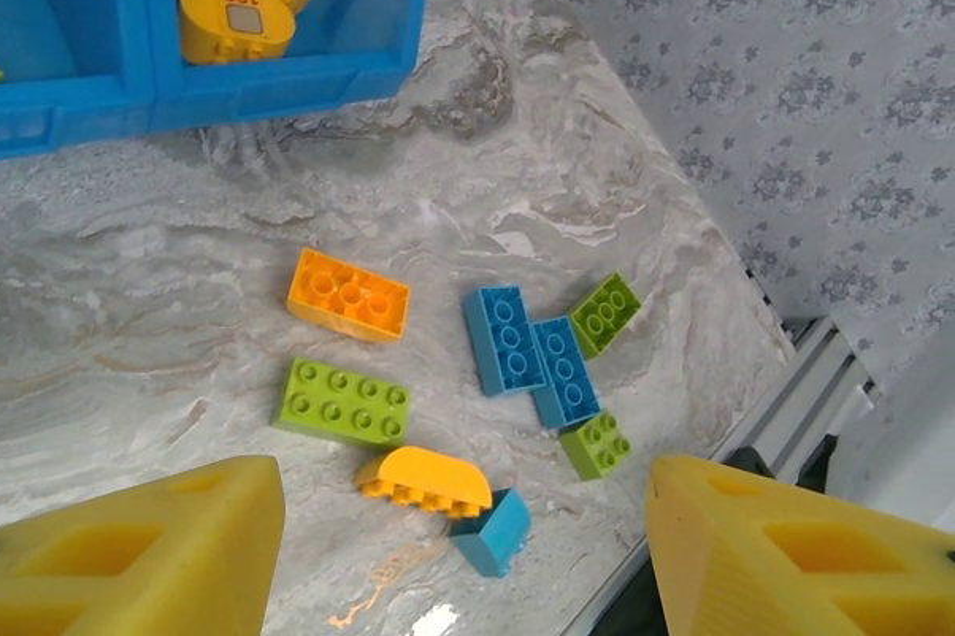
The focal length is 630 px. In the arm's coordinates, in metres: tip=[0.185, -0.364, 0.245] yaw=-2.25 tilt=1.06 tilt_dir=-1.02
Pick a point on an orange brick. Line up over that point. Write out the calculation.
Orange brick: pixel (351, 294)
Going straight down, the gripper lands at: (193, 568)
Offset right in the picture ≈ 0.051 m
Offset up in the picture ≈ 0.134 m
Picture right, in the arm's axes = (cos(yaw), sin(yaw)) = (cos(-2.25), sin(-2.25)) = (-0.628, -0.778)
Picture up, in the arm's axes = (-sin(yaw), cos(yaw)) = (0.778, -0.628)
Move = offset right × picture right + offset up × picture up = 0.051 × (-0.628, -0.778) + 0.134 × (0.778, -0.628) = (0.072, -0.124) m
Target = tip + move = (0.185, -0.364) + (0.072, -0.124) = (0.257, -0.488) m
Length of the move = √(0.072² + (-0.124)²) = 0.143 m
Lined up already (within 0.02 m)? 0.143 ≥ 0.02, so no
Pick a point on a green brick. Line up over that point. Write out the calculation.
Green brick: pixel (341, 402)
Going straight down, the gripper lands at: (193, 568)
Offset right in the picture ≈ 0.052 m
Offset up in the picture ≈ 0.076 m
Picture right, in the arm's axes = (cos(yaw), sin(yaw)) = (cos(-2.25), sin(-2.25)) = (-0.628, -0.778)
Picture up, in the arm's axes = (-sin(yaw), cos(yaw)) = (0.778, -0.628)
Move = offset right × picture right + offset up × picture up = 0.052 × (-0.628, -0.778) + 0.076 × (0.778, -0.628) = (0.026, -0.088) m
Target = tip + move = (0.185, -0.364) + (0.026, -0.088) = (0.211, -0.452) m
Length of the move = √(0.026² + (-0.088)²) = 0.092 m
Lined up already (within 0.02 m)? 0.092 ≥ 0.02, so no
